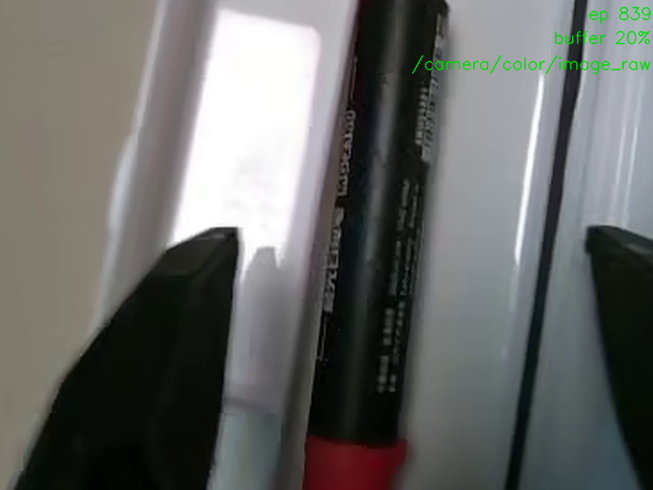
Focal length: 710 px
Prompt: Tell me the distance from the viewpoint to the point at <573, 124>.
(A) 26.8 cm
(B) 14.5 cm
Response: B

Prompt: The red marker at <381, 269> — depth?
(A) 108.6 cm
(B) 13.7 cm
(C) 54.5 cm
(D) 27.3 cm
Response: B

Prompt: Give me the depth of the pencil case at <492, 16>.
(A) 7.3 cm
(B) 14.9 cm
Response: B

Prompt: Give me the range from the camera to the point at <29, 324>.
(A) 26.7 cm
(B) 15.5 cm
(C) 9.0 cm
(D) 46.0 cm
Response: B

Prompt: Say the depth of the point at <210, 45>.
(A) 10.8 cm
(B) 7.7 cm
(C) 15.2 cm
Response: C

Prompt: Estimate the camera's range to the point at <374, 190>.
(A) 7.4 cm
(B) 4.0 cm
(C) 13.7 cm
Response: C

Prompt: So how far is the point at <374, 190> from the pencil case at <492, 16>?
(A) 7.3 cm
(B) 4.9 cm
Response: B

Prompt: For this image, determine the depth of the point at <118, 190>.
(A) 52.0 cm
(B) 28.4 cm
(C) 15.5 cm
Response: C

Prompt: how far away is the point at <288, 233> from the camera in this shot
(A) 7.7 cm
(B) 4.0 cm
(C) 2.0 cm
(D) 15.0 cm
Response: D

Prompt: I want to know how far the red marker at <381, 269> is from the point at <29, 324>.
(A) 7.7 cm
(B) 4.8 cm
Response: A

